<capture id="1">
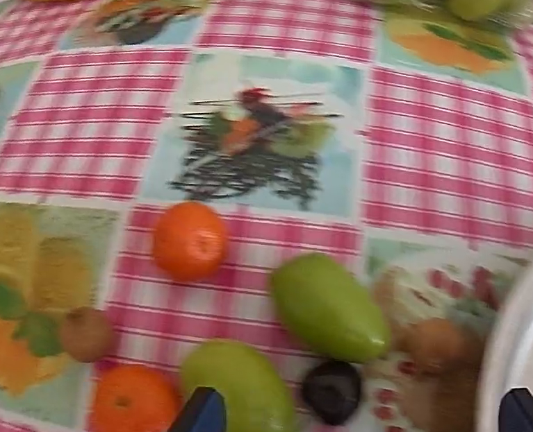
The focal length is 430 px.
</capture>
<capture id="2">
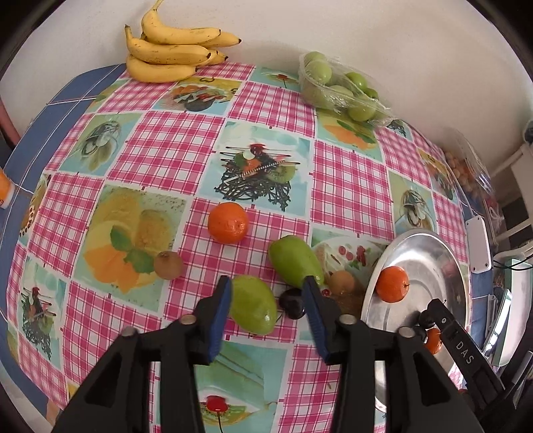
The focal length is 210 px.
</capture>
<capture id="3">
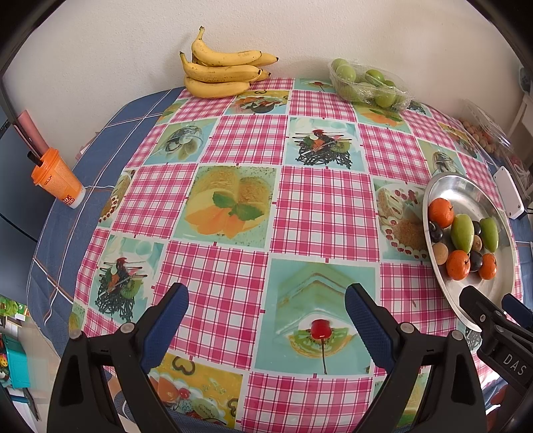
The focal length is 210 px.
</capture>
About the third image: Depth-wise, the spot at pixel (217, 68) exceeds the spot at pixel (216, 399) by 186 millimeters.
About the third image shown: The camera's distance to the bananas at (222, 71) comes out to 333 millimeters.
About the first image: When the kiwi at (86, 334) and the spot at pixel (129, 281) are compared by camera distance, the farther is the spot at pixel (129, 281).
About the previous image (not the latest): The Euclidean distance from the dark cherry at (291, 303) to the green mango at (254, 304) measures 36 millimeters.
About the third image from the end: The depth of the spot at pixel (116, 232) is 219 millimeters.
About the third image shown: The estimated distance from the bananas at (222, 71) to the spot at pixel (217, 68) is 17 millimeters.
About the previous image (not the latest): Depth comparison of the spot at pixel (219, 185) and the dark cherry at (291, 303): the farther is the spot at pixel (219, 185).
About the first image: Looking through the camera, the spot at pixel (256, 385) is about 150 millimeters away.
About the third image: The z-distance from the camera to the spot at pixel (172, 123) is 350 millimeters.
